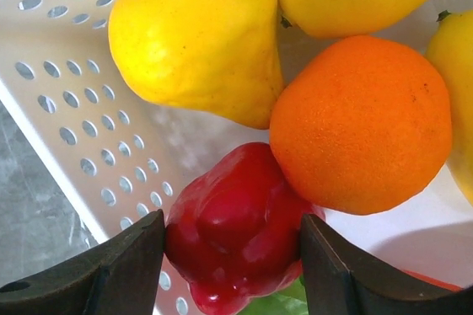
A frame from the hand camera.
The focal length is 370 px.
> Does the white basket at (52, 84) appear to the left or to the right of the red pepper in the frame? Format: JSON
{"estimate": "left"}
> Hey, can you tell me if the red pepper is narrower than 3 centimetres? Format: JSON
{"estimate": false}
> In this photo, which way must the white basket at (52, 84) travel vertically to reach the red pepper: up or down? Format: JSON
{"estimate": "down"}
